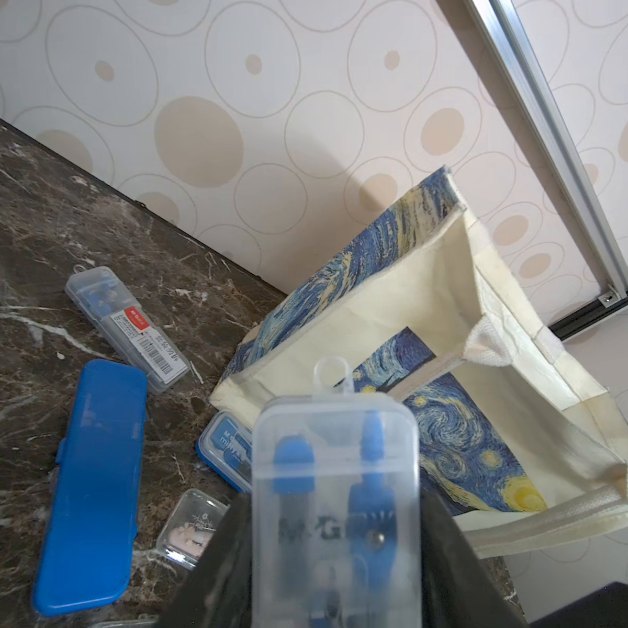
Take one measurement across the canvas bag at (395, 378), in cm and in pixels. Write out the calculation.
Real span: about 36.7 cm
Edges: (318, 270), (520, 551)
Span in the image = sqrt((520 - 318)^2 + (551 - 270)^2) = 346 px
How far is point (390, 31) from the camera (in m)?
0.387
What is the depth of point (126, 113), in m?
0.405
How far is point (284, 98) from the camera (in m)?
0.419
